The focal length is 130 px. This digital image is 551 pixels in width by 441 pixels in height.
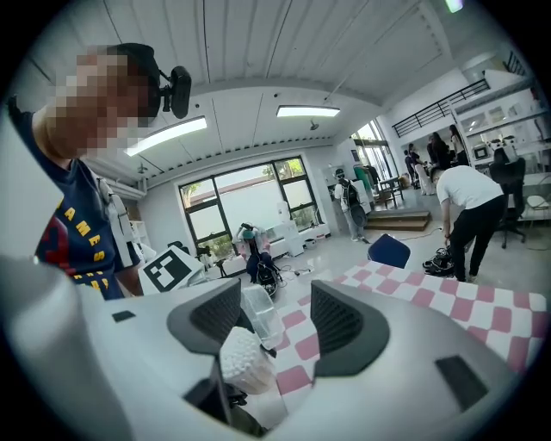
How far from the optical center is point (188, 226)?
9.498 ft

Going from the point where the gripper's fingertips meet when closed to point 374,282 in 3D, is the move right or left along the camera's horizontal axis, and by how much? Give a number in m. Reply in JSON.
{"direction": "right", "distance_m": 0.409}

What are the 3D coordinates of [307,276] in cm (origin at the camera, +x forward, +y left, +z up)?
(204.9, -54.5, -98.7)

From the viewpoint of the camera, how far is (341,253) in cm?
234.1

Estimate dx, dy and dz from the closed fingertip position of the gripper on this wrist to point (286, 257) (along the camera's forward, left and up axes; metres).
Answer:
(3.012, -0.274, -0.944)

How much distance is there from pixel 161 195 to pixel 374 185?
619.4cm

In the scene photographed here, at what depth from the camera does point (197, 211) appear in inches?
120.67

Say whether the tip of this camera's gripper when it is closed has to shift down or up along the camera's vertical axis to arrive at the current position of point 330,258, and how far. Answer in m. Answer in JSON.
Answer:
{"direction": "down", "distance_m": 0.739}

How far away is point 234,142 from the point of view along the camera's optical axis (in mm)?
2608

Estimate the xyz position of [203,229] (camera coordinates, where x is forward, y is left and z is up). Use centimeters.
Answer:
(310.0, 185.5, -30.8)

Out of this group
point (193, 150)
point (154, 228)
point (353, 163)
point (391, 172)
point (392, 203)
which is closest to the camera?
point (193, 150)

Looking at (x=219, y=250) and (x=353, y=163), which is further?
(x=353, y=163)

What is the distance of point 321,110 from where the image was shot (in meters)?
1.698

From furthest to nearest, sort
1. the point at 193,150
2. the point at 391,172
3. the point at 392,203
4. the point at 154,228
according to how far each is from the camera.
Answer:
the point at 391,172 → the point at 392,203 → the point at 154,228 → the point at 193,150

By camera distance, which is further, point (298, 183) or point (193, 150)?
point (298, 183)

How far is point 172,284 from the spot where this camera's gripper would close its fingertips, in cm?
12.8

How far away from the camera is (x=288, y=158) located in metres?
3.651

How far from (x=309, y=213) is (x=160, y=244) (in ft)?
13.555

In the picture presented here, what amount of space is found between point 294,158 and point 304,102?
188.0 centimetres

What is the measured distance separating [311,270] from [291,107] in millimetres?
2646

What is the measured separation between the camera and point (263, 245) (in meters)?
2.466

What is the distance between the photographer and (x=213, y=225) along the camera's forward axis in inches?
124.44

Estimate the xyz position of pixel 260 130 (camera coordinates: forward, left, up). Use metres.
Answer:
(2.473, 0.322, 1.870)

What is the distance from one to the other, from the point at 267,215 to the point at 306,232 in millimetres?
1131

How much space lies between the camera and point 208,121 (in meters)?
1.679

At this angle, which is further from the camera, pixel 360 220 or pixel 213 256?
pixel 213 256

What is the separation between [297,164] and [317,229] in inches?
79.48
